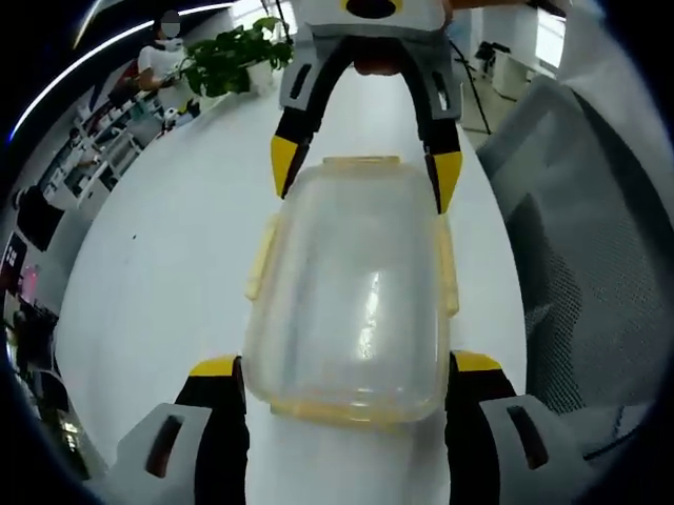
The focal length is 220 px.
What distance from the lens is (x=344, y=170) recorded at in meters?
0.189

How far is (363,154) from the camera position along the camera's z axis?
28.8 centimetres

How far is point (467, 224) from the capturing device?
0.211 m

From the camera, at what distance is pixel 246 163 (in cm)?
32.4

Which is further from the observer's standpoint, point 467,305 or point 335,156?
point 335,156

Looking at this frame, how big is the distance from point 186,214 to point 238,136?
0.713 ft

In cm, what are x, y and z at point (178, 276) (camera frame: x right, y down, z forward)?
(-21.0, 2.9, 22.9)

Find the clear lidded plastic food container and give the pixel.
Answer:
[354,300]

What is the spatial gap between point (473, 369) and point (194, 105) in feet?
3.446

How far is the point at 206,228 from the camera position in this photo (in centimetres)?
26.1

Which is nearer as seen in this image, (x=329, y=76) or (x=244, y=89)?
(x=329, y=76)

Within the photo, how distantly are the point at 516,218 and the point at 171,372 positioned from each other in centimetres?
45.2

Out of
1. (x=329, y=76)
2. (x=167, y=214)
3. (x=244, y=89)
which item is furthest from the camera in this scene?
(x=244, y=89)

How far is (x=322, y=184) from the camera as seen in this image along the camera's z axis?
18.9cm

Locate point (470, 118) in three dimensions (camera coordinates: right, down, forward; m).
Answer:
(1.342, -1.421, 1.748)

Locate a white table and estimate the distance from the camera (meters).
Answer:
[158, 274], 0.237 meters

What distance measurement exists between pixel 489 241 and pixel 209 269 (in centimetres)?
31.1

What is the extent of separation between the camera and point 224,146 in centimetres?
38.1

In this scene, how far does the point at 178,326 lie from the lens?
19.4 centimetres
